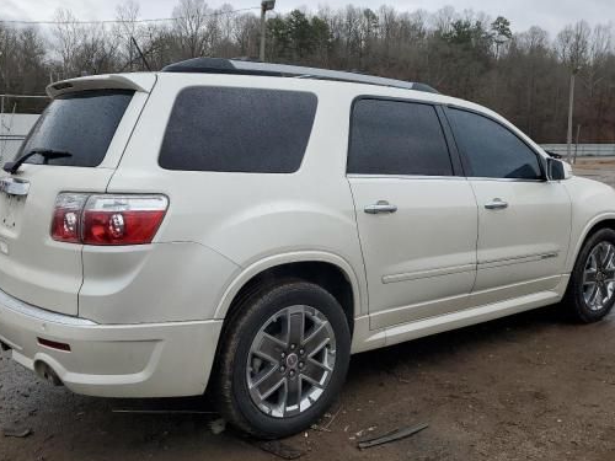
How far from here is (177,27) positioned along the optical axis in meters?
50.8

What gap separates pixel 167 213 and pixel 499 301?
2.68 meters

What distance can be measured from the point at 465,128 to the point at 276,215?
1.84 meters

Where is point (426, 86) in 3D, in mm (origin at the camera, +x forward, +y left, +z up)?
(4360, -789, 954)

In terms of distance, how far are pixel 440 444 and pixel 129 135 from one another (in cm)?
215

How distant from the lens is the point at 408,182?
12.7ft

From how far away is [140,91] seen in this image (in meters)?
3.12

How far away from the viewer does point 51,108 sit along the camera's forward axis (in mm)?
3682

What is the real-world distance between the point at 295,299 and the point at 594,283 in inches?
128

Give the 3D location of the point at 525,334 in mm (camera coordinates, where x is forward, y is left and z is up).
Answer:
(5140, -1739, -832)

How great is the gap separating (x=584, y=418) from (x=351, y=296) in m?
1.48

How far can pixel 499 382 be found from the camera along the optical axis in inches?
162

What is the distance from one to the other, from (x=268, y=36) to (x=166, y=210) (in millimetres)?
76745

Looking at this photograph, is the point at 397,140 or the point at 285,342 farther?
the point at 397,140

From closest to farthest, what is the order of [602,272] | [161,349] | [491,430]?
[161,349] → [491,430] → [602,272]

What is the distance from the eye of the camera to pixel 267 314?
317 cm

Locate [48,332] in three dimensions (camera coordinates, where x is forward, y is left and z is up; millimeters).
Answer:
(2881, 1139, -450)

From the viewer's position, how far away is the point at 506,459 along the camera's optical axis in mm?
3131

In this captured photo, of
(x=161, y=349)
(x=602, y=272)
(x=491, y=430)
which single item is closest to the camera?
(x=161, y=349)

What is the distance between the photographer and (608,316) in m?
5.63

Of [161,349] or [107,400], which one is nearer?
[161,349]

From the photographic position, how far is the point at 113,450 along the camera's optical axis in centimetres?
328
